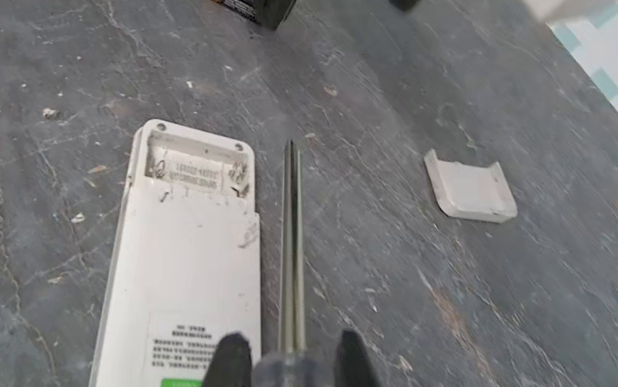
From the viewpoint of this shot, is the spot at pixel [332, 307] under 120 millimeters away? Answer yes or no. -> no
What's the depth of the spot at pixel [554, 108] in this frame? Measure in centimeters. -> about 43.7 centimeters
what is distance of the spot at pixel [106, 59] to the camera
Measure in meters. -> about 0.240 meters
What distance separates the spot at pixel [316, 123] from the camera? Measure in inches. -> about 11.4 inches
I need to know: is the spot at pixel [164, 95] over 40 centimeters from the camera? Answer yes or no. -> no
